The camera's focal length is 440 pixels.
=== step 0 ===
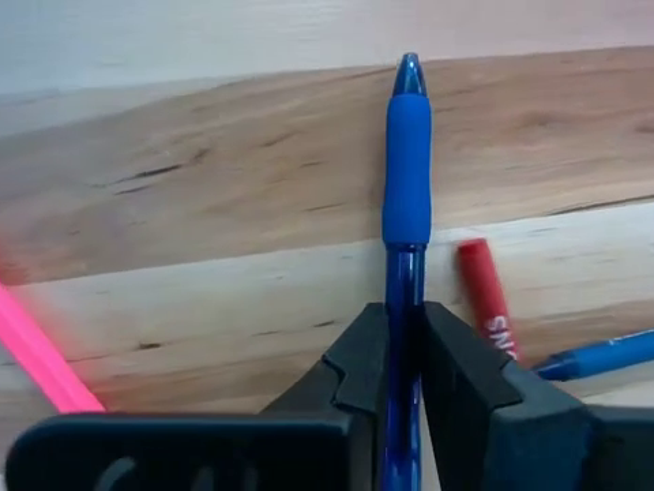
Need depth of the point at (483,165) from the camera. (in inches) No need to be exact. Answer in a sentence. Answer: I'd say 5 inches.
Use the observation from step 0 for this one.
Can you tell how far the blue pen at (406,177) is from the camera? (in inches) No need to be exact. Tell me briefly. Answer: Estimated at 4 inches.
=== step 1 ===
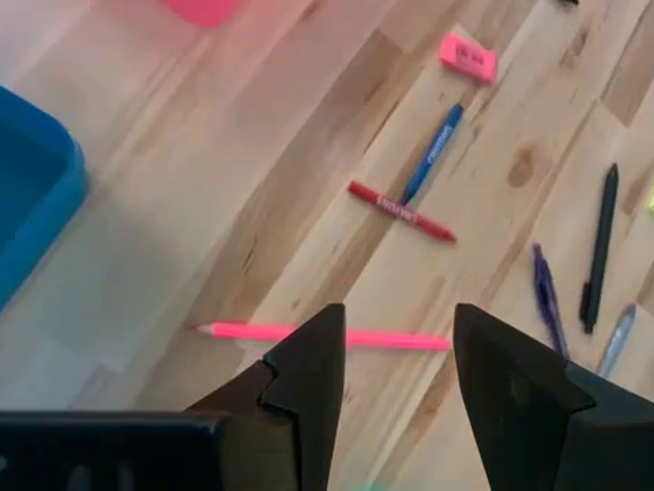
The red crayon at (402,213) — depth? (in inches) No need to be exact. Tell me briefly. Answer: 12 inches from the camera.
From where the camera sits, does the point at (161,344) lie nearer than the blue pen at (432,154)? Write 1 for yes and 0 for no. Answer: 1
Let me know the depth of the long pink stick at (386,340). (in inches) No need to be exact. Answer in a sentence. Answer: That's 12 inches.
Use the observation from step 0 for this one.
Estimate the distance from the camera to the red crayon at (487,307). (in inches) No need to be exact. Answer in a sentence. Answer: The camera is 4 inches from the red crayon at (487,307).
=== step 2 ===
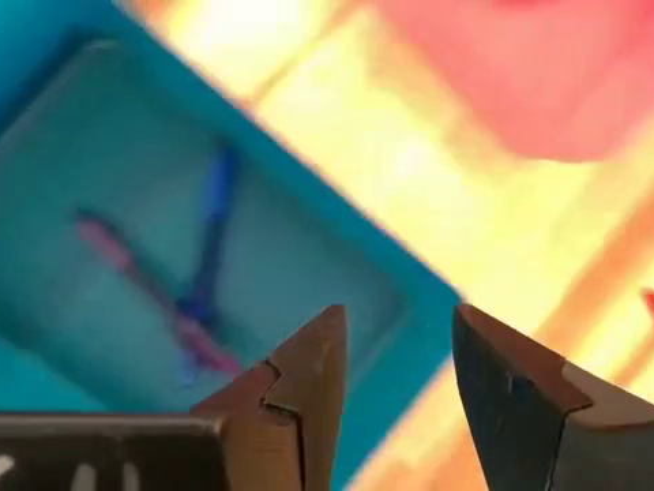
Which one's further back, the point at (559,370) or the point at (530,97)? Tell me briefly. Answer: The point at (530,97), by depth.
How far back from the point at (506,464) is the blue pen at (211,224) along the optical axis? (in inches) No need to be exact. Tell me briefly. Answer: by 7 inches
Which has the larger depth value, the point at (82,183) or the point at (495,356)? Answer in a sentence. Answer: It's the point at (82,183).
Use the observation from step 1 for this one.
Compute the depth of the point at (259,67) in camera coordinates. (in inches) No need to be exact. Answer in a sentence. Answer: The depth is 11 inches.
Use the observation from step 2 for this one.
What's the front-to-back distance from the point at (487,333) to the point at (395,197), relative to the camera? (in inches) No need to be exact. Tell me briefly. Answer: About 7 inches.
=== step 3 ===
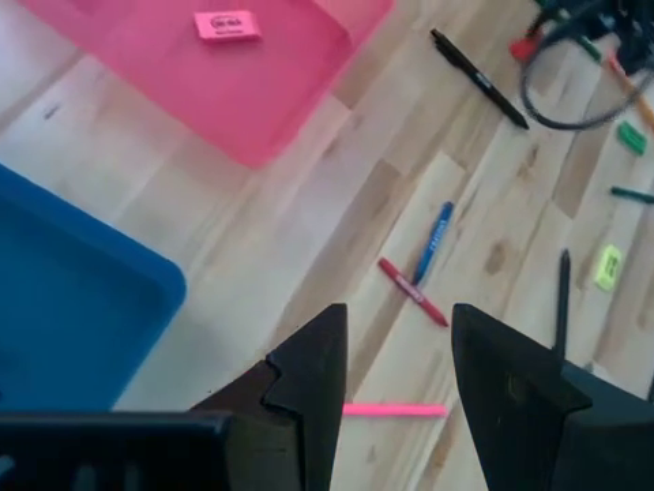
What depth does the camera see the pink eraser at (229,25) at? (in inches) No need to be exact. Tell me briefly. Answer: Depth: 15 inches.
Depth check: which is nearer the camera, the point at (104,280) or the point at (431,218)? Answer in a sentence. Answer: It's the point at (104,280).
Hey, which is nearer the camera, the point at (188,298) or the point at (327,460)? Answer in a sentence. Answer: The nearer one is the point at (327,460).
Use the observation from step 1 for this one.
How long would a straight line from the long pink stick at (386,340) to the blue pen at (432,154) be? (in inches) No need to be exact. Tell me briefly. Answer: ~5 inches
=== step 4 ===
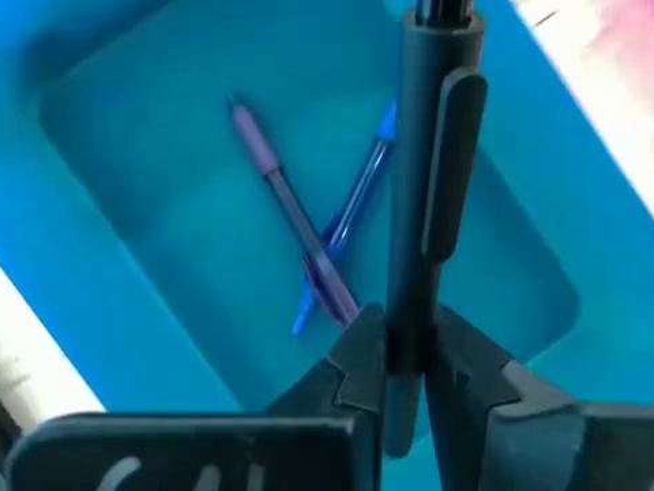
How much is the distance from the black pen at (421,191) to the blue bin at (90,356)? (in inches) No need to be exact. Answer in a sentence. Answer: I'd say 5 inches.
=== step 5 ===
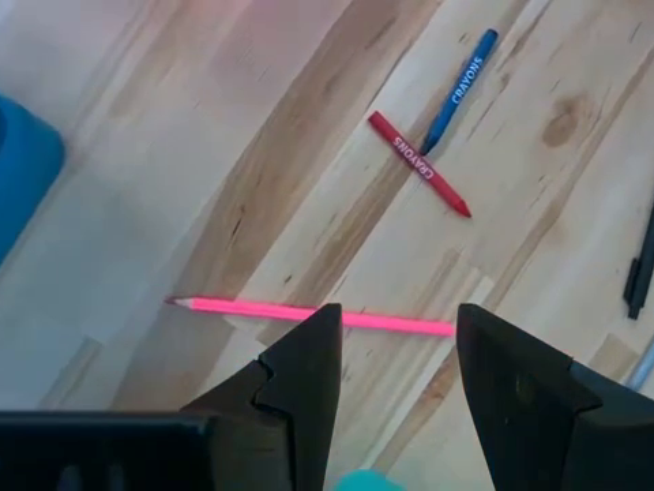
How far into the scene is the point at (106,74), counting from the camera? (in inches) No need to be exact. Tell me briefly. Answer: Close to 10 inches.
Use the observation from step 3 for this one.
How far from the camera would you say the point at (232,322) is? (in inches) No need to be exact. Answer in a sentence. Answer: It's roughly 13 inches from the lens.
